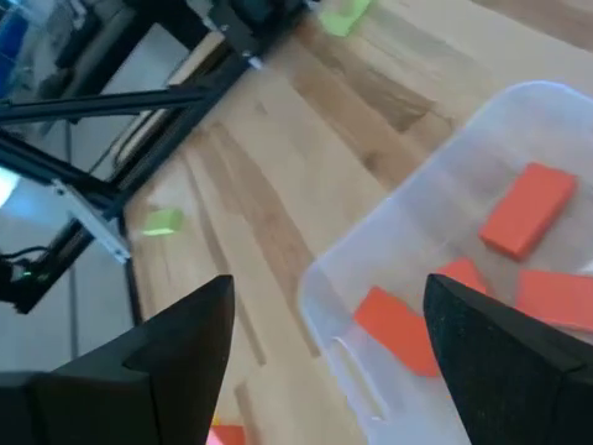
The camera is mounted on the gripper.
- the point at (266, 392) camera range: 0.35 m
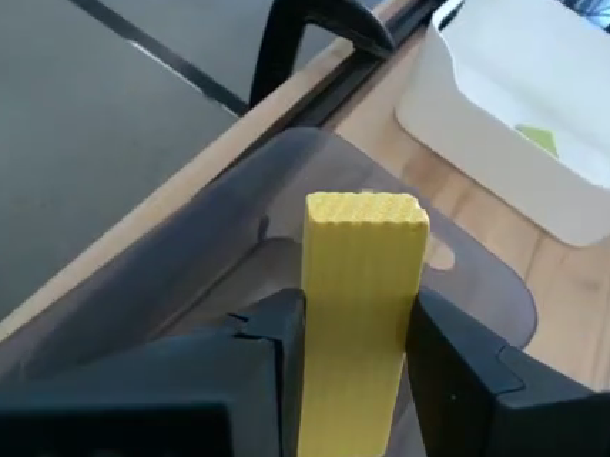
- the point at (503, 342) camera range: 0.08 m
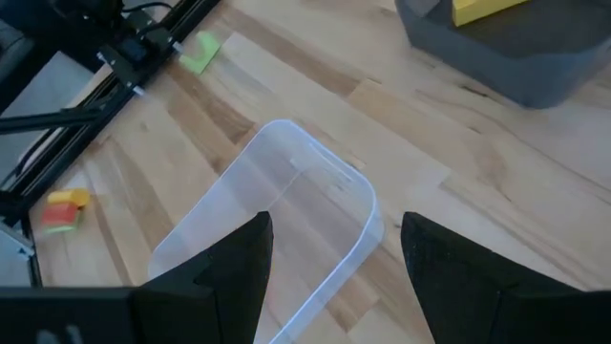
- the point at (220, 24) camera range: 0.55 m
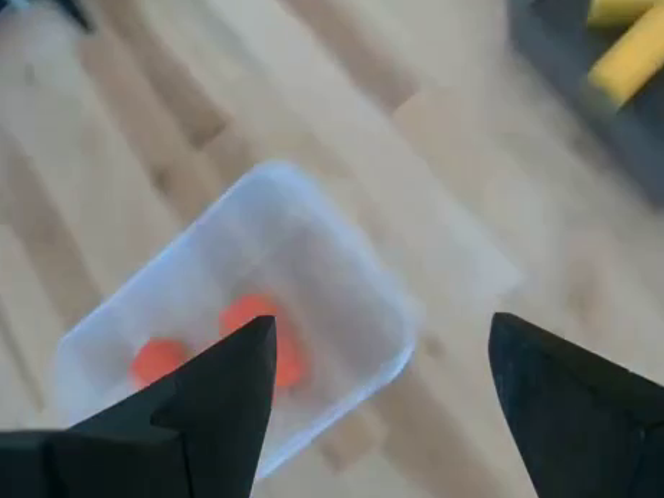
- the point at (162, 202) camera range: 0.38 m
